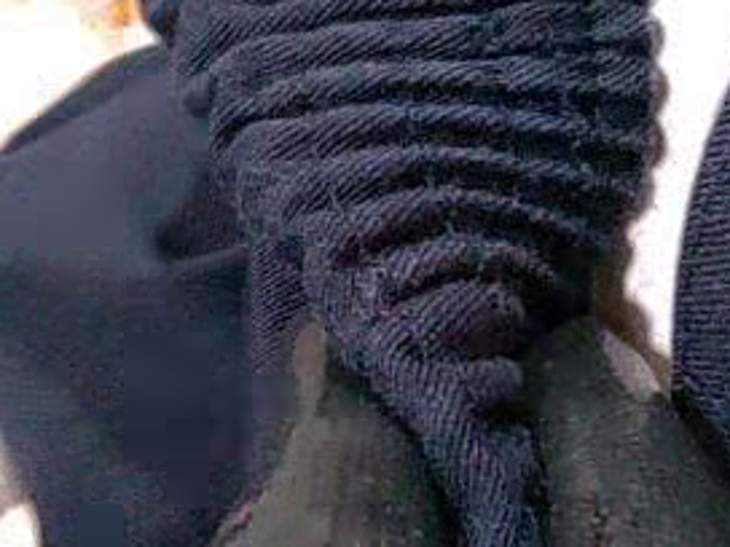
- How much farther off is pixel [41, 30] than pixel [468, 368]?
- 104.8 centimetres.
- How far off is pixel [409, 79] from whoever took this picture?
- 8.5 centimetres.
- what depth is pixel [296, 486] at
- 6.6 centimetres.
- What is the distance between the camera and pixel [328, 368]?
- 7.6 centimetres.
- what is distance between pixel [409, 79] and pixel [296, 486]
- 3.5 centimetres.
